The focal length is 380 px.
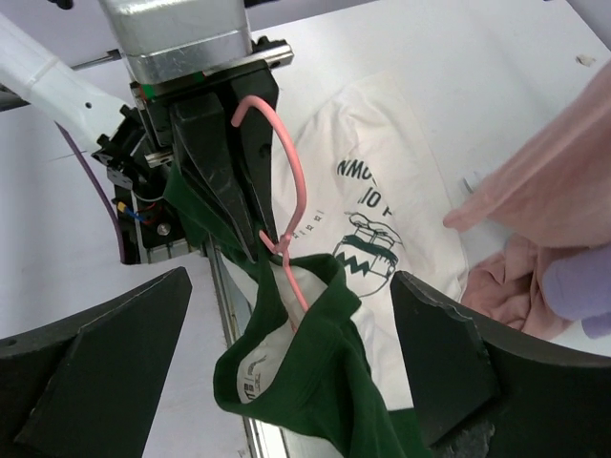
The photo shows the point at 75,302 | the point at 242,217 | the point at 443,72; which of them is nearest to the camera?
the point at 242,217

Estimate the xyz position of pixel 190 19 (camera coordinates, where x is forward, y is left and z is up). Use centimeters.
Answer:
(11.7, 3.7, 6.8)

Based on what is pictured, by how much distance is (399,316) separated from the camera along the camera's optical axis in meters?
0.138

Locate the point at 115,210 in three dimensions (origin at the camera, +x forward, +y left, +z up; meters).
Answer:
(0.570, 0.291, 0.037)

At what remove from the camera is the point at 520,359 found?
0.063m

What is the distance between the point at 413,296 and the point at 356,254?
0.399 meters

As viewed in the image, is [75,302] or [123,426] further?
[75,302]

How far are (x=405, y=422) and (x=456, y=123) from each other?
1.479ft

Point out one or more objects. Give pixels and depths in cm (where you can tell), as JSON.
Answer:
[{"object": "hanger", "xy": [300, 181]}, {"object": "collar", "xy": [314, 381], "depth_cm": 22.7}]

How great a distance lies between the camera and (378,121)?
60.7cm

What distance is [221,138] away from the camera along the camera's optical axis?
190mm

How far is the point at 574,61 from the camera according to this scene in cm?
63.5

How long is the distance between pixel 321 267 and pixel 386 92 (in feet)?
1.500

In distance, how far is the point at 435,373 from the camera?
101 millimetres

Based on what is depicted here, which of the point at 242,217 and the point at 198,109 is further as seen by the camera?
the point at 242,217

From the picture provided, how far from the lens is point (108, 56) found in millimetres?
692

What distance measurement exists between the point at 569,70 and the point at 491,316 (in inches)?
18.33

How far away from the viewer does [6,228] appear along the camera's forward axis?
57.1 centimetres
